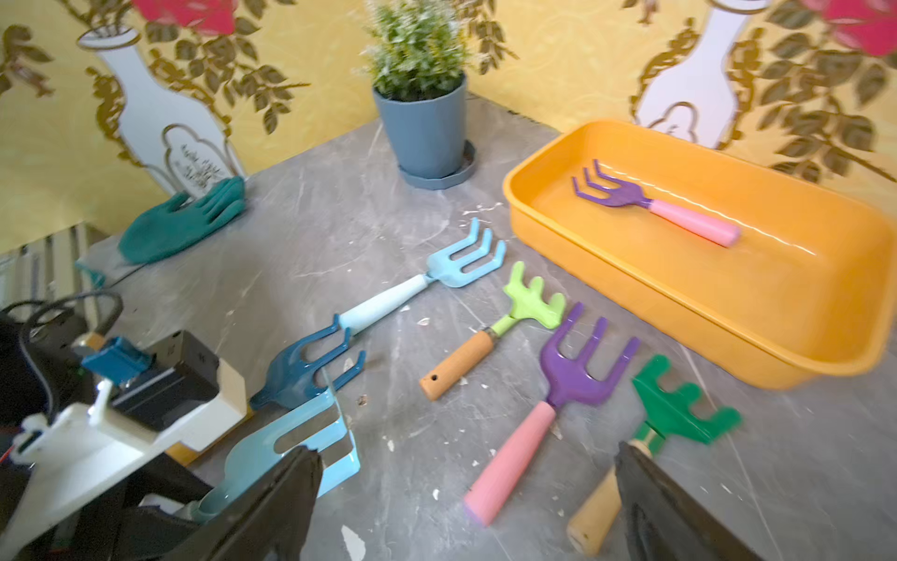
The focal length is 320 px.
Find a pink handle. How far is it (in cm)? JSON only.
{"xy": [490, 492], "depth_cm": 24.0}
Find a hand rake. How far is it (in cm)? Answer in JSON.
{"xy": [671, 419], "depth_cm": 27.4}
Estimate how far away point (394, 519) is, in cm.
24.8
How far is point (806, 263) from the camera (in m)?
0.366
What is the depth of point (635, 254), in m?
0.397
